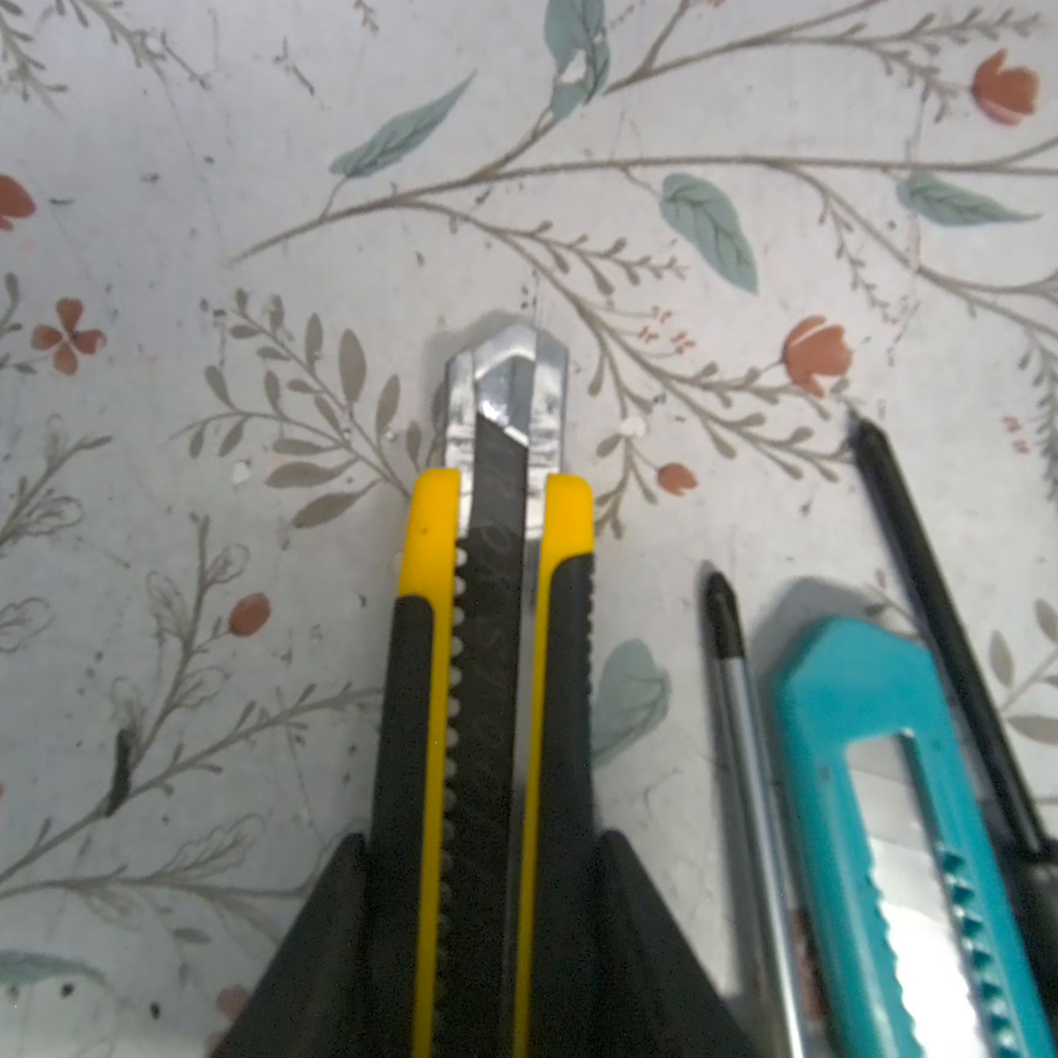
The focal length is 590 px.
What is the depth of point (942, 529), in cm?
9.8
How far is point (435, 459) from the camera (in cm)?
10.1
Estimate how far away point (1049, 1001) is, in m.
0.088
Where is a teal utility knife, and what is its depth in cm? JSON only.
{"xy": [921, 953], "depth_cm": 9.1}
